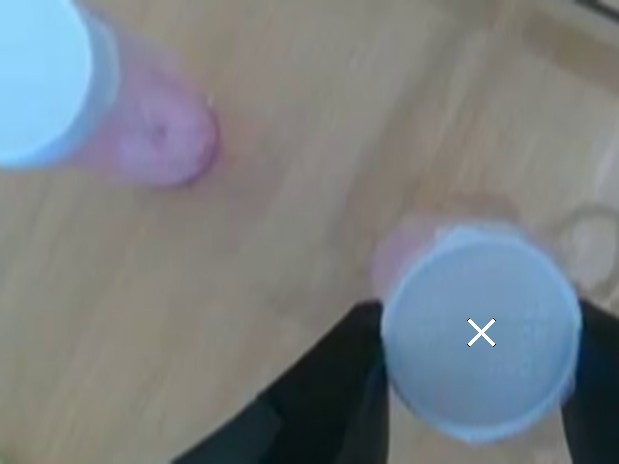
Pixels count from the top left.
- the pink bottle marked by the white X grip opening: 1.0 inches.
